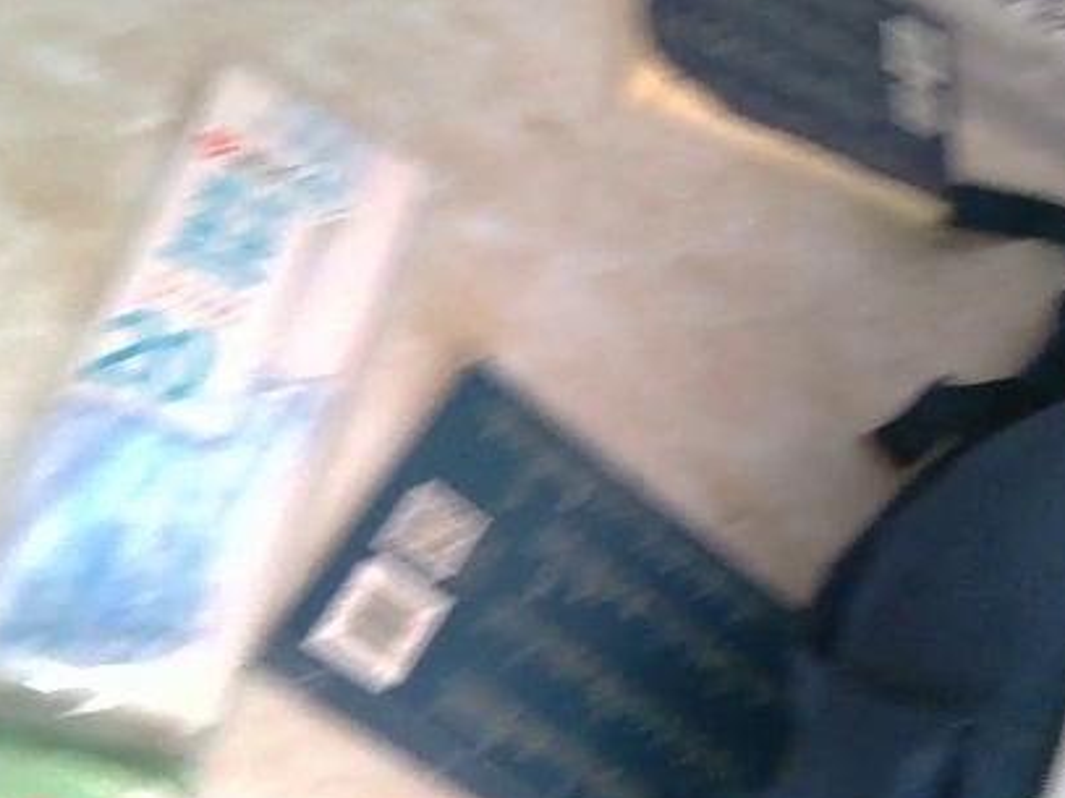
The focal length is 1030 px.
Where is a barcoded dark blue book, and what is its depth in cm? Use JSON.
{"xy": [514, 616], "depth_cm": 35.5}
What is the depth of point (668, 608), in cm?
38.7
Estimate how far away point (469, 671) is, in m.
0.34
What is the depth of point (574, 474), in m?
0.38
